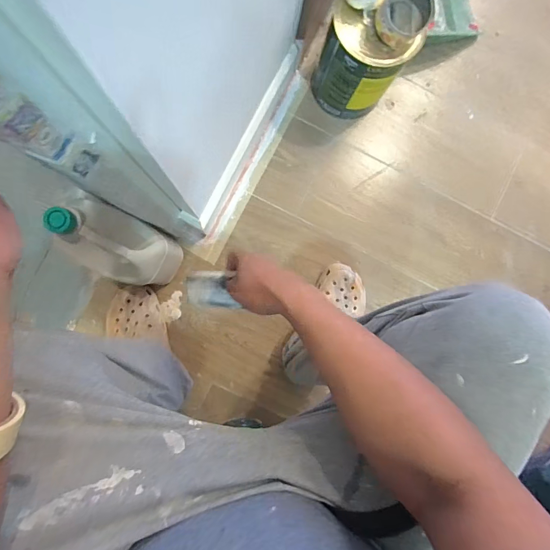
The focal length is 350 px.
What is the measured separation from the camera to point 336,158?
2.627 ft

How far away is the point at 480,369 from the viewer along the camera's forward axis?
0.321 m

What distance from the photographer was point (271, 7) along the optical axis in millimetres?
545

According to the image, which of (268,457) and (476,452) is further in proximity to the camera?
(268,457)

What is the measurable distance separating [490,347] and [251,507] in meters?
0.259

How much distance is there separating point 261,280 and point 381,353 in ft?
0.506

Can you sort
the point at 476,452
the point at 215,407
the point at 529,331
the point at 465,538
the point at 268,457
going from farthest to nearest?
the point at 215,407 > the point at 268,457 > the point at 529,331 > the point at 476,452 > the point at 465,538

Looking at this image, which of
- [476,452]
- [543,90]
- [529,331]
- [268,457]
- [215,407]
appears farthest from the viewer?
[543,90]

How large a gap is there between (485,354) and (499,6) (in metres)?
0.947

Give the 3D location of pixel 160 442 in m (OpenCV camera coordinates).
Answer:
(-0.115, 0.165, 0.353)

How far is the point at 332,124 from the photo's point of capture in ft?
2.613

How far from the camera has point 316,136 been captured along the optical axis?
2.602 ft

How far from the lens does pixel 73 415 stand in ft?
1.065

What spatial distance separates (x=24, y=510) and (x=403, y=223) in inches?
31.14

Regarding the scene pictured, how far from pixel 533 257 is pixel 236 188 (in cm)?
68.7

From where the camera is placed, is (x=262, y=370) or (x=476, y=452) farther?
(x=262, y=370)

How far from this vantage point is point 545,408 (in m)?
0.322

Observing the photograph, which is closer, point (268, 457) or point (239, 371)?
point (268, 457)

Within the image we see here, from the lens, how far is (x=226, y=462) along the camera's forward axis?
0.365m

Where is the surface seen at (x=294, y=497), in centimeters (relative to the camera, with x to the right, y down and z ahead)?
(1.8, 21.6, 35.2)

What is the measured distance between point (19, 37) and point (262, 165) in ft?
2.015

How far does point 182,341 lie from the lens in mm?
765

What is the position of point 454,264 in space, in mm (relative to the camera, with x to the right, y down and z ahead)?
(408, -26, 823)
